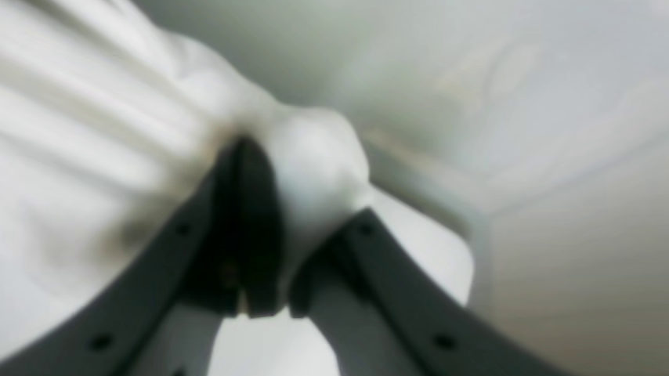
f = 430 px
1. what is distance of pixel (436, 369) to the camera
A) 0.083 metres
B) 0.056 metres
B
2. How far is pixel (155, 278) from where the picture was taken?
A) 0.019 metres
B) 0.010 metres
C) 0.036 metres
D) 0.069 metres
D
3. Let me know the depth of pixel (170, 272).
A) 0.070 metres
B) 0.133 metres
A
